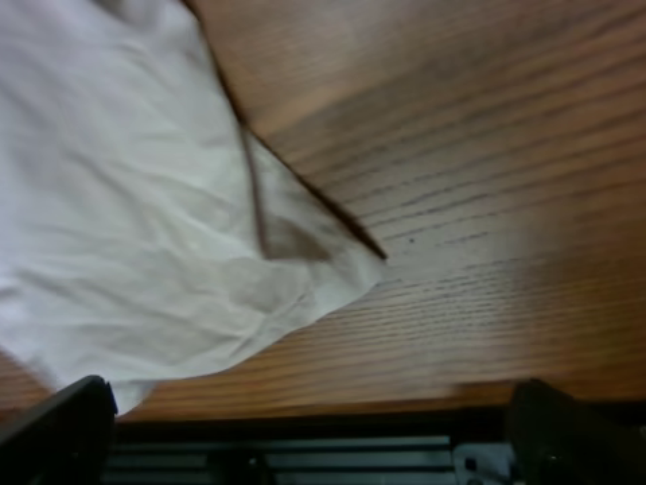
The distance between the lens and the spot at pixel (353, 179) is 20.9 cm.
Along the camera's viewing axis, the spot at pixel (603, 266) is 20.8 cm out.
Along the camera's viewing axis, the spot at pixel (610, 179) is 18.8 cm out.
The spot at pixel (456, 191) lies at a distance from the spot at pixel (264, 142) of about 9.3 cm.
Measured point to point, the spot at pixel (603, 266) and the spot at pixel (378, 86) are 13.5 cm apart.
The image puts the spot at pixel (456, 191) at a depth of 20.3 cm.
The camera sees the spot at pixel (378, 86) at a depth of 18.7 cm.
